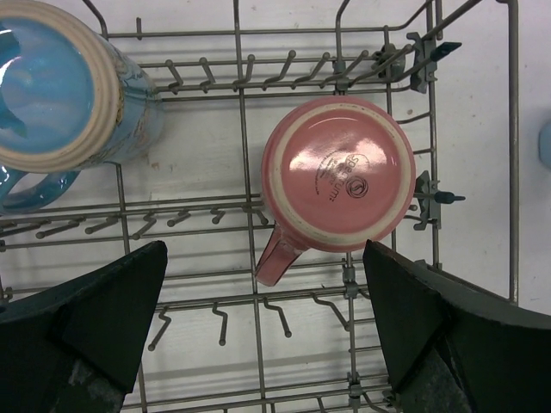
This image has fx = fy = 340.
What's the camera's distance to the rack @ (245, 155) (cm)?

around 29.0 centimeters

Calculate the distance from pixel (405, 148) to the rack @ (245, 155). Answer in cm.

around 14.8 centimeters

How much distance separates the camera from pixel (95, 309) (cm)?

around 9.2 centimeters

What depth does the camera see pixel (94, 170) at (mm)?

around 313 millimeters

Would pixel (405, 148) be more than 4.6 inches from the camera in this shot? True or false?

true

